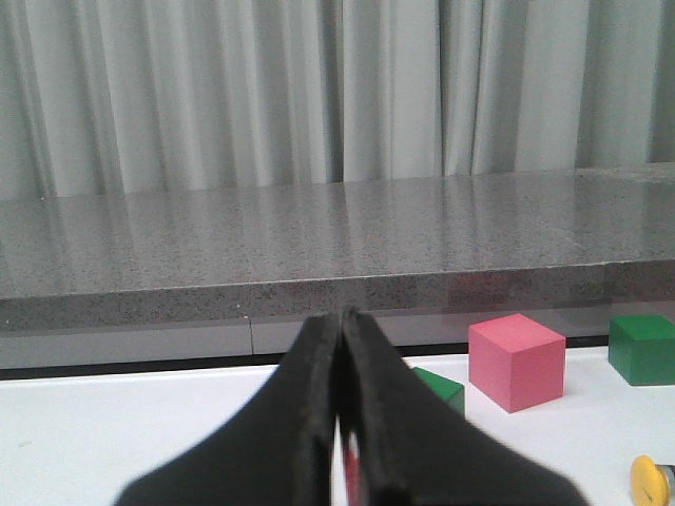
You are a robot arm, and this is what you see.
Checking: how far is the surface at (99, 366) from my camera right now?
Options: 413 mm | 208 mm | 293 mm | 581 mm
581 mm
What's the z-distance of the surface at (484, 161) from the camera?
Options: 366 mm | 2027 mm | 648 mm | 1146 mm
1146 mm
distance from camera to the surface at (614, 78)?
Options: 2153 mm | 591 mm | 310 mm | 1128 mm
1128 mm
whats closer to the camera the surface at (392, 323) or the surface at (647, 140)
Options: the surface at (647, 140) | the surface at (392, 323)
the surface at (392, 323)
How far is the surface at (70, 180) from where the picture was taken?
Options: 1889 mm | 4979 mm | 1164 mm | 3067 mm
1164 mm
Estimate how far from the lens the surface at (371, 123) is.
Options: 729 mm | 1151 mm
1151 mm
